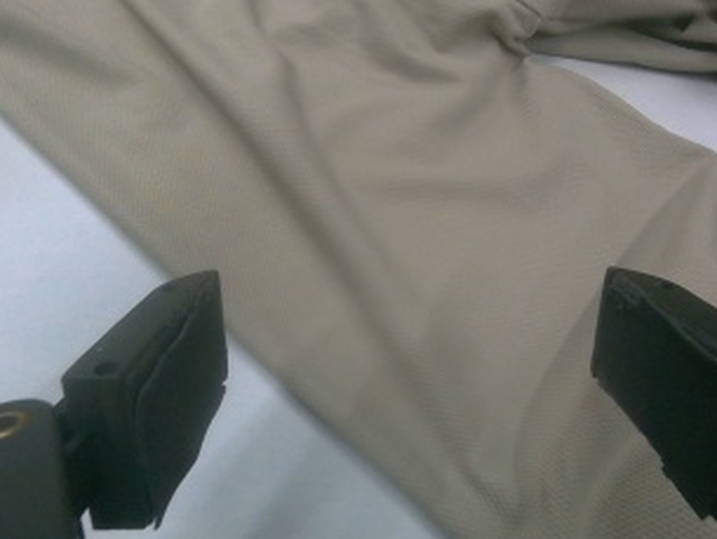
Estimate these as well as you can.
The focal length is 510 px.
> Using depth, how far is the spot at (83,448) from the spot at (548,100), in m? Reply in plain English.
Roughly 0.195 m in a straight line.
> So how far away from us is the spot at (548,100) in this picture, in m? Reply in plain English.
0.199 m, roughly.
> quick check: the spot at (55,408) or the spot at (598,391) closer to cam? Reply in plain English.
That's the spot at (55,408).
